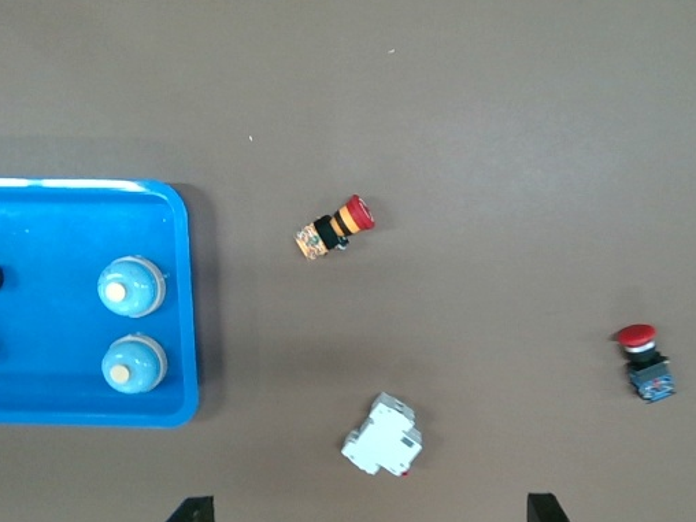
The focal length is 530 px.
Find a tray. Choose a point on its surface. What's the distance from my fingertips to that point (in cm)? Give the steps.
Where the fingertips would meet: pixel (371, 504), depth ≈ 16.4 cm
Tray: pixel (51, 230), depth ≈ 56.7 cm
Forward = object depth - fingertip depth = 56.7 - 16.4 = 40.3 cm
Right of the fingertips ≈ -37.2 cm
Down from the fingertips ≈ -14.7 cm
Total distance = √(forward² + right² + down²) = √(40.3² + (-37.2)² + (-14.7)²) = 56.8 cm
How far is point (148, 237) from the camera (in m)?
0.565
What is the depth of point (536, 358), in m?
0.578
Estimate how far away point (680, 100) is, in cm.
52.3
